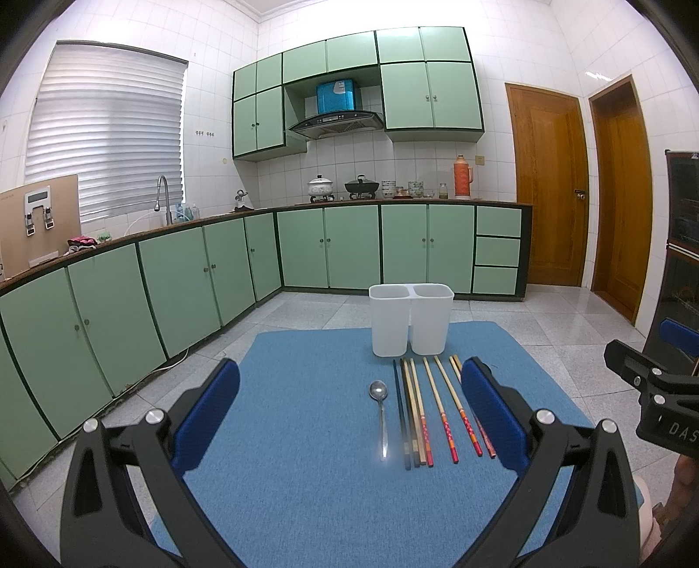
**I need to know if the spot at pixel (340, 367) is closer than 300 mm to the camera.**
No

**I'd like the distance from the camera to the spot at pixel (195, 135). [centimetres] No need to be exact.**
Around 181 cm.

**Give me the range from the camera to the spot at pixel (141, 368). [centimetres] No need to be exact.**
Maybe 106 cm.

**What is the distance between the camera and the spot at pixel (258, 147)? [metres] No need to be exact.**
The depth is 2.21 m.

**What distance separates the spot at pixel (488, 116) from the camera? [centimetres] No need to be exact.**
191 cm.

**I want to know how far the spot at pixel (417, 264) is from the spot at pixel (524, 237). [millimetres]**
~898 mm

